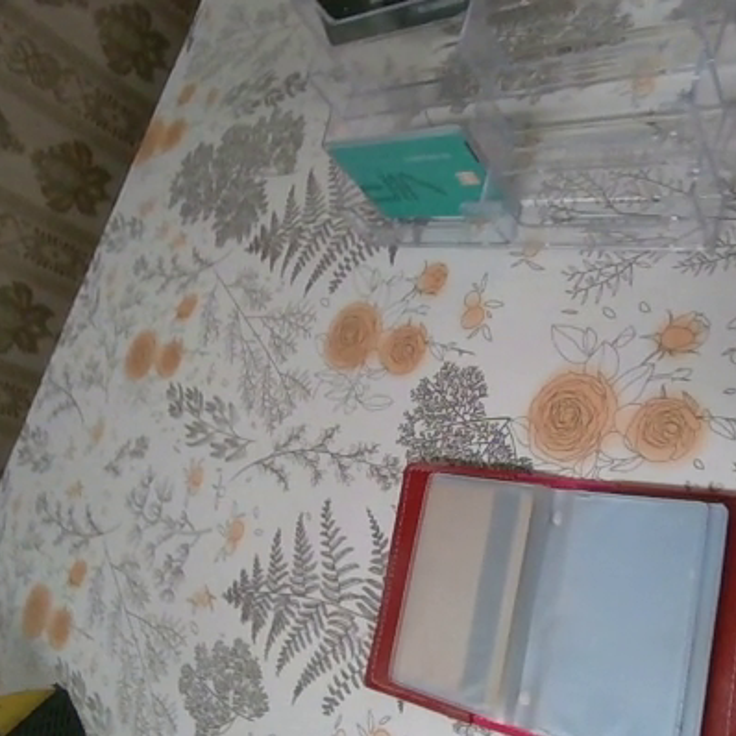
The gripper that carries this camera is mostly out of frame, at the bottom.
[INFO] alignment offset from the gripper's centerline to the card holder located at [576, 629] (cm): right: 5 and down: 11
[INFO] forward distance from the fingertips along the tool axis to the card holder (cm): 15
